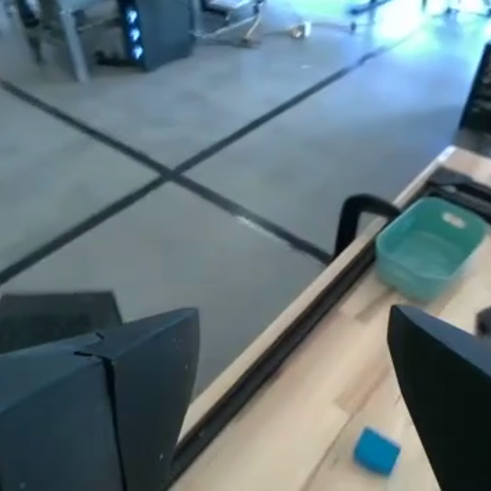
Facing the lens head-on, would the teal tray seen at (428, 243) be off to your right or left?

left

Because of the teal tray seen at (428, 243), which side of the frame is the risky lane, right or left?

right

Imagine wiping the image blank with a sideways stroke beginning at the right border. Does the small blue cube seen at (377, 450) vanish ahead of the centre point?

yes

